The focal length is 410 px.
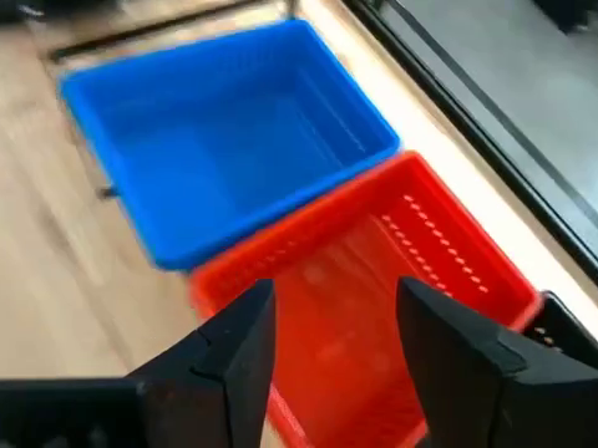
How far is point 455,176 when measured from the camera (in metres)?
0.536

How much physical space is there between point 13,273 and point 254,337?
14.78 inches

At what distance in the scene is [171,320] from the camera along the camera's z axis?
37.3cm

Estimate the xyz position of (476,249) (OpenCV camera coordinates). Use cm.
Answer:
(10.5, 1.5, 23.7)

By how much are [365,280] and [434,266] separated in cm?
4.6

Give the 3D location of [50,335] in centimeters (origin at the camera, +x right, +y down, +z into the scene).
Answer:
(-21.2, 9.5, 34.4)

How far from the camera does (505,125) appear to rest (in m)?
1.962

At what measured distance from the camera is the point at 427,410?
0.281 feet

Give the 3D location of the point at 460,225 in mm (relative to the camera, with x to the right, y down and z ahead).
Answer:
(95, 1, 238)

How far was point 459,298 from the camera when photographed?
26.0 centimetres

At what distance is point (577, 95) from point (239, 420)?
2.758m

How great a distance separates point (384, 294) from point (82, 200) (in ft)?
1.012

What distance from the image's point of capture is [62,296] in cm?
35.9

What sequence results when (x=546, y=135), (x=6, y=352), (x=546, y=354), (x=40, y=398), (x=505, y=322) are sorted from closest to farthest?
(x=40, y=398), (x=546, y=354), (x=505, y=322), (x=6, y=352), (x=546, y=135)

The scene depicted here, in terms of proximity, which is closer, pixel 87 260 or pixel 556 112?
pixel 87 260

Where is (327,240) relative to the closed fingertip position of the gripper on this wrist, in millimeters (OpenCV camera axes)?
(7, -7, 155)

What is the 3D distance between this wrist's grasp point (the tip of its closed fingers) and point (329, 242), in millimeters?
157

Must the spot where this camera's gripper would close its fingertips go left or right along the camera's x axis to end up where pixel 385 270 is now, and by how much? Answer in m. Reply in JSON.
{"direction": "right", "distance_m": 0.048}

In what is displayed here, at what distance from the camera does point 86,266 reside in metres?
0.375

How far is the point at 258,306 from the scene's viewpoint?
0.084m

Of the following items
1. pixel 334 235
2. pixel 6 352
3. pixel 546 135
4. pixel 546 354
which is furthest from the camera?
pixel 546 135

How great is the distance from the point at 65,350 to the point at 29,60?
32.9 cm

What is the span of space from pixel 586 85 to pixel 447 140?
233.3 cm

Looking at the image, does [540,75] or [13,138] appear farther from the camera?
[540,75]

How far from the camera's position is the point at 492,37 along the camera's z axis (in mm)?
2274

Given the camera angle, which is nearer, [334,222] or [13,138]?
[334,222]

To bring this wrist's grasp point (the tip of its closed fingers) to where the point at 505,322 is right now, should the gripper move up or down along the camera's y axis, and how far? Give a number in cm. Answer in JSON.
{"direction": "down", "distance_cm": 3.8}
